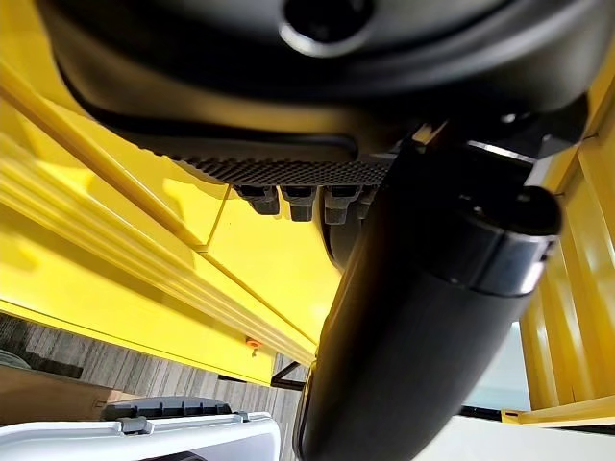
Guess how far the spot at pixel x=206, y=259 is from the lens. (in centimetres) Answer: Approximately 18.2cm.
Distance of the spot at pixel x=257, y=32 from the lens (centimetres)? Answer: 4.3cm from the camera.
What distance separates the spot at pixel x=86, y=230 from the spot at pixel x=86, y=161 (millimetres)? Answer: About 39mm, straight-line.
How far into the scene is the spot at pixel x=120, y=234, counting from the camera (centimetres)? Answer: Roughly 14.6cm from the viewpoint.
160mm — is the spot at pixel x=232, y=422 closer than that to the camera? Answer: no
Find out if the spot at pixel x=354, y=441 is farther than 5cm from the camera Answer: yes
